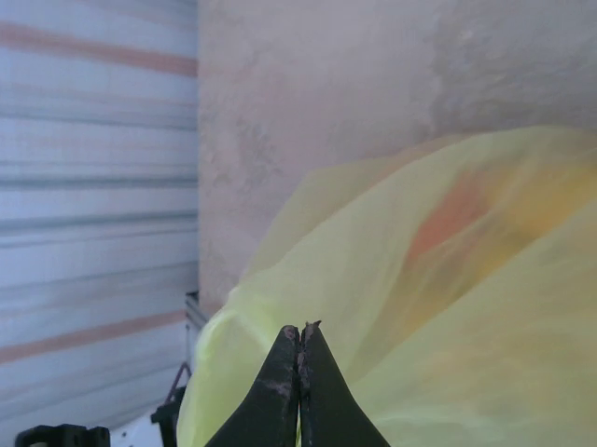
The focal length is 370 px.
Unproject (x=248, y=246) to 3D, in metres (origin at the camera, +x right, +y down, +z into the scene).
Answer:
(-0.072, 0.038, 0.559)

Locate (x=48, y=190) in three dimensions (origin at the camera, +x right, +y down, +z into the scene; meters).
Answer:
(-0.427, -0.053, 0.629)

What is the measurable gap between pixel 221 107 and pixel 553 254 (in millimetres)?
517

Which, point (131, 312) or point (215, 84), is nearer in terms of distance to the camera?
point (215, 84)

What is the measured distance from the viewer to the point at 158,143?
0.719m

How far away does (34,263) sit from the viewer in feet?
2.092

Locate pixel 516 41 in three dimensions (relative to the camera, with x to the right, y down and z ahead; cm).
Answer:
(14.5, -11.9, 24.1)

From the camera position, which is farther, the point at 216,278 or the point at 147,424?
the point at 216,278

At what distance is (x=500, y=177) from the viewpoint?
235 millimetres

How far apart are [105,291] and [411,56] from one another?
2.236ft

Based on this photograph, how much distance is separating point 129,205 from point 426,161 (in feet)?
1.973

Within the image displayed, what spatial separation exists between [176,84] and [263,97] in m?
0.311

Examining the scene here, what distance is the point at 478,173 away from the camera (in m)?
0.247

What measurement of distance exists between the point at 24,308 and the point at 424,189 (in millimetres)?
703

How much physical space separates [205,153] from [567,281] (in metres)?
0.578

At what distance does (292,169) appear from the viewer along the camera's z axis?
0.454 m

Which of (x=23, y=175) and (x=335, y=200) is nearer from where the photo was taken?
(x=335, y=200)

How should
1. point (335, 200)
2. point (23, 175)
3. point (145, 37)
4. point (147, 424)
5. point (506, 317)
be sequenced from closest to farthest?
point (506, 317)
point (335, 200)
point (147, 424)
point (23, 175)
point (145, 37)

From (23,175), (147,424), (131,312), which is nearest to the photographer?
(147,424)

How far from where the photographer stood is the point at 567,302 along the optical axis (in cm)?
20.1

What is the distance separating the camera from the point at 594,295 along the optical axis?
7.65 inches

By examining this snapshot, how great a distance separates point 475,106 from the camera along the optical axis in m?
0.266

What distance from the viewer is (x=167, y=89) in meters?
0.709
